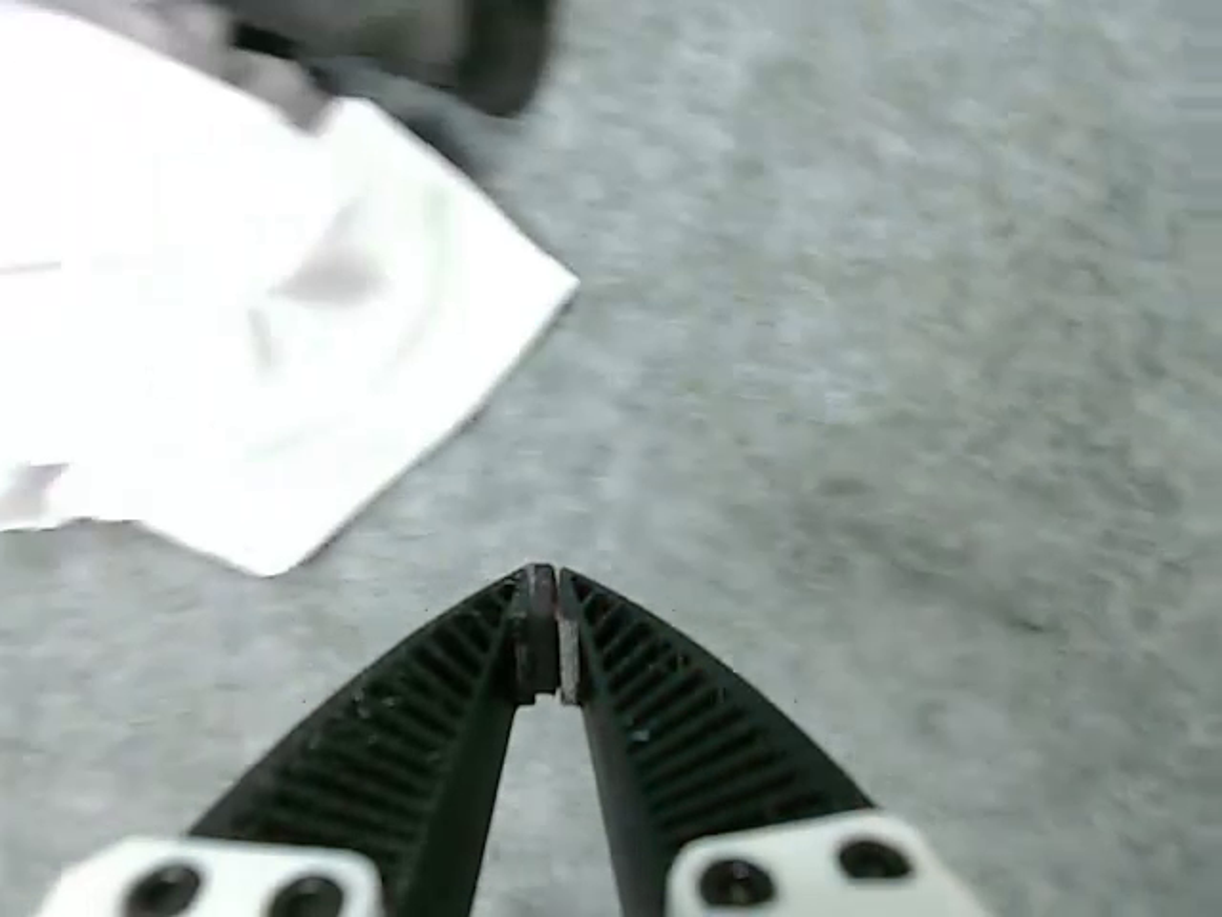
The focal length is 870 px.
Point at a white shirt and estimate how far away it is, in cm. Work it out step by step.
Location: (231, 344)
Endpoints: (215, 556), (291, 123)
Size in pixels = √((291 − 215)² + (556 − 123)²) = 440 px
Actual size ≈ 10.1 cm
Distance from the camera = focal length × actual size ÷ size in pixels = 870 × 10.1 ÷ 440 = 20.0 cm
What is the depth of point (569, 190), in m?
0.200
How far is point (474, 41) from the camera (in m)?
0.199
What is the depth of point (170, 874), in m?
0.073
